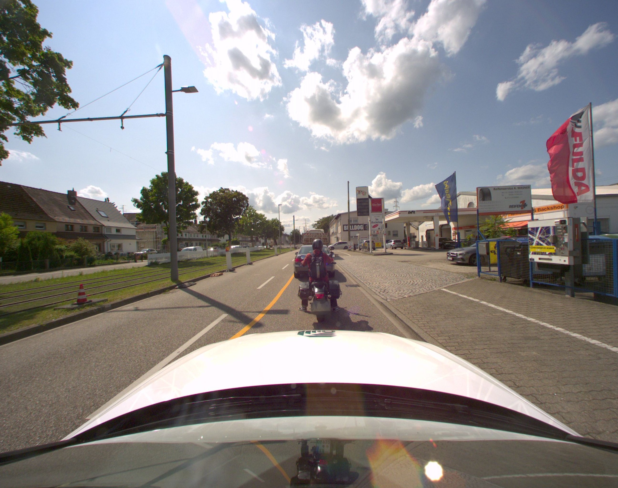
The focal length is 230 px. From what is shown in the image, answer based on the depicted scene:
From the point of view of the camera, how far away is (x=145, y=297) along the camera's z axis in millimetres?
7628

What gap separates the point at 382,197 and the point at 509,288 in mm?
20454

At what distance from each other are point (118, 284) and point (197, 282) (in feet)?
12.5

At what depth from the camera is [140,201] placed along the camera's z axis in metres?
23.5

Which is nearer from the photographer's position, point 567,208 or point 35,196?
point 567,208

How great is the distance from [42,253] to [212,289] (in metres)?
23.5

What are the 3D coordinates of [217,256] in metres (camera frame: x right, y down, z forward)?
(-14.12, 2.03, 34.04)

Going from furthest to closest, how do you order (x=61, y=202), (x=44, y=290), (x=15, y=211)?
1. (x=61, y=202)
2. (x=15, y=211)
3. (x=44, y=290)

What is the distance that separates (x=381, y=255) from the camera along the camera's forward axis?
22022 mm

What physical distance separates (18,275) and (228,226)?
23398mm

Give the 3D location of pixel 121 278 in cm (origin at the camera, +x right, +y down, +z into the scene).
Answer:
(-1071, 198, 1294)

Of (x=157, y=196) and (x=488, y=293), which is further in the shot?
(x=157, y=196)

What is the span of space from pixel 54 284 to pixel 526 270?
19380 millimetres

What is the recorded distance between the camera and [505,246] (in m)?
7.17

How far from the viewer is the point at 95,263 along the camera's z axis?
25.0 metres

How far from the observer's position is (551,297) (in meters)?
5.07

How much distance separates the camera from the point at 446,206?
16113 millimetres

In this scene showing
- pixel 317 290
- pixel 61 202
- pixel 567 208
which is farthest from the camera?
pixel 61 202

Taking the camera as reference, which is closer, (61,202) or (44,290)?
(44,290)

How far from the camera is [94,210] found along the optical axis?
125 ft

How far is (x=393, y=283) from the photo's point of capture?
813 cm

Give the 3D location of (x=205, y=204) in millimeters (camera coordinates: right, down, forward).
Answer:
(-18996, -6640, 40867)

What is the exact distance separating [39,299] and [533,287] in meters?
15.7
